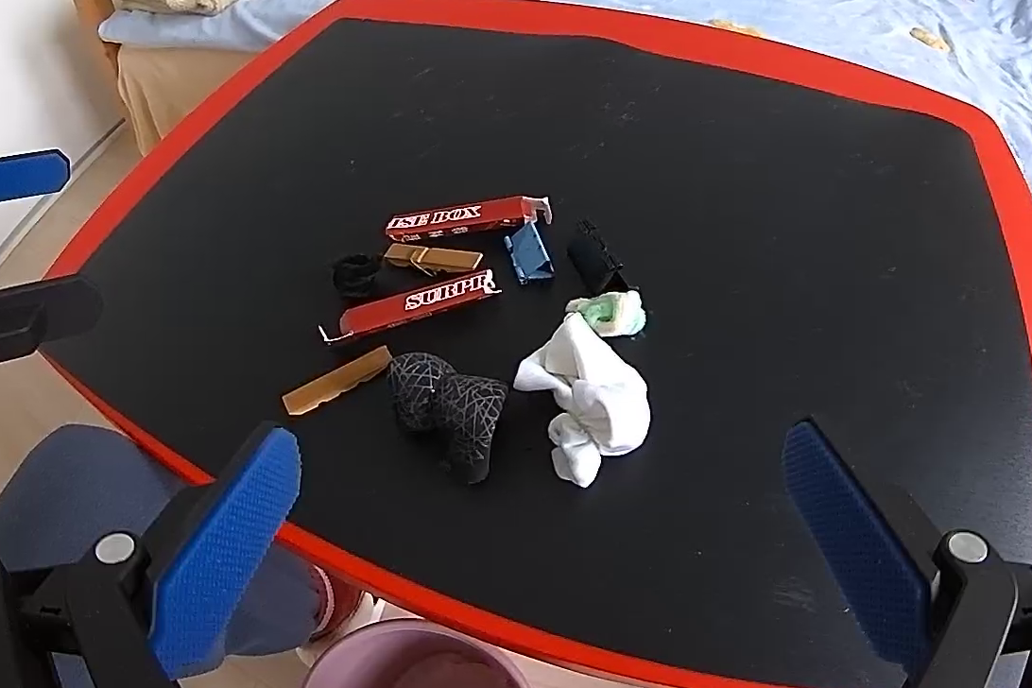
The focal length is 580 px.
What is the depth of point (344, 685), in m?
0.42
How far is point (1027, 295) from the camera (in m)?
0.29
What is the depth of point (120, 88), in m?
0.90
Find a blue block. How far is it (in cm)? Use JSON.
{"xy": [532, 252], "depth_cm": 31.5}
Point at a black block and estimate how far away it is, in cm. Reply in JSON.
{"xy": [596, 252], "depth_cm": 30.4}
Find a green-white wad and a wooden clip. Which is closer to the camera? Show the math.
Green-white wad: at (611, 312), depth ≈ 28.0 cm
Wooden clip: at (435, 258), depth ≈ 31.5 cm
Comparison: 28.0 < 31.5
Closer: green-white wad
